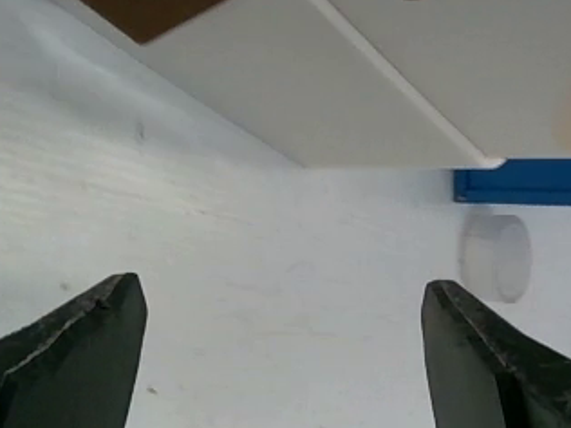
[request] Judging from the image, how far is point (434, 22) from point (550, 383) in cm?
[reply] about 9.7 cm
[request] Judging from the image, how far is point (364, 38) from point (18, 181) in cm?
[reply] about 9.8 cm
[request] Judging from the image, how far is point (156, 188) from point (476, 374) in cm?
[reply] about 14.4 cm
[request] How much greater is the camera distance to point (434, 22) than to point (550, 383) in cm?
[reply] about 7.2 cm
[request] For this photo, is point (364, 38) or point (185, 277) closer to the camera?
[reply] point (364, 38)
